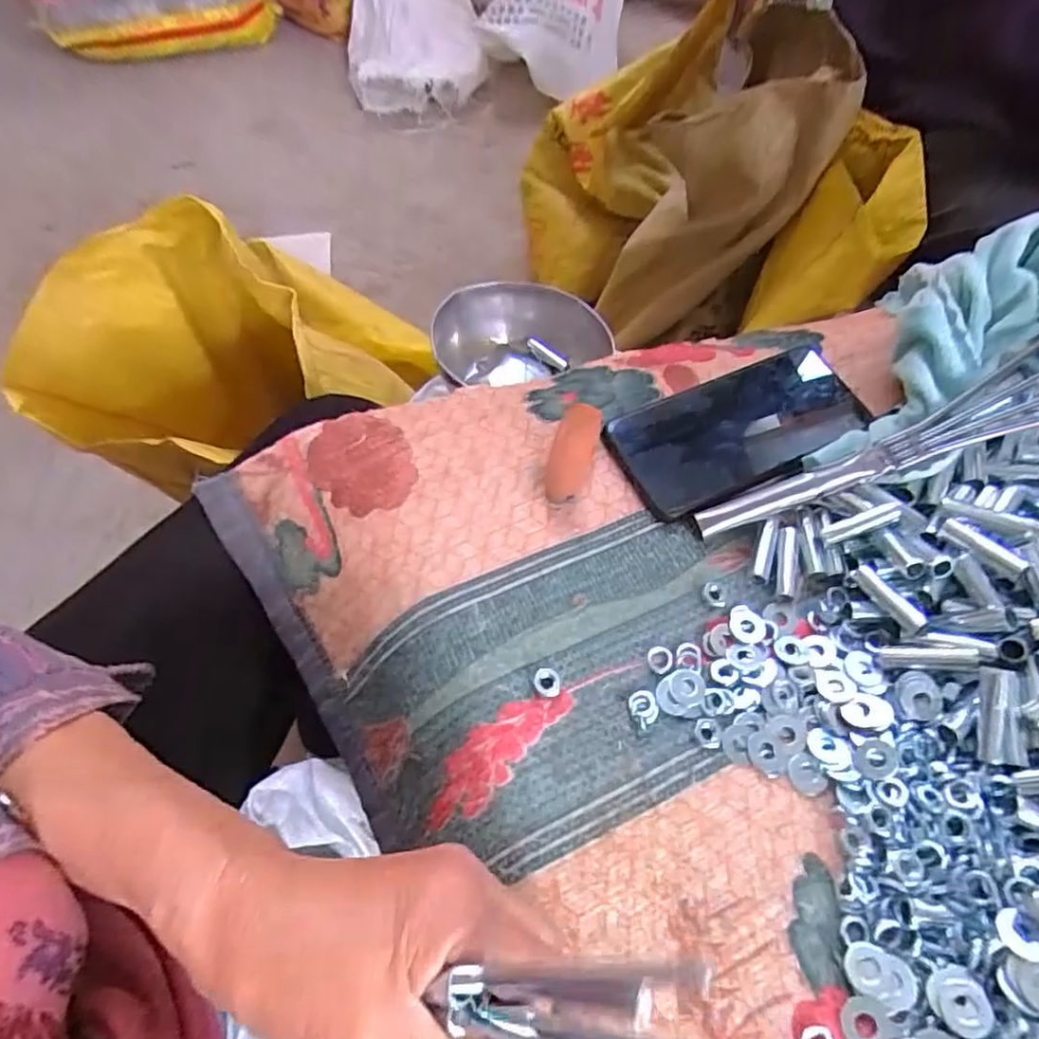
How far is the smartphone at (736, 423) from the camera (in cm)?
40.4
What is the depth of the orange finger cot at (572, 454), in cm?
38.8
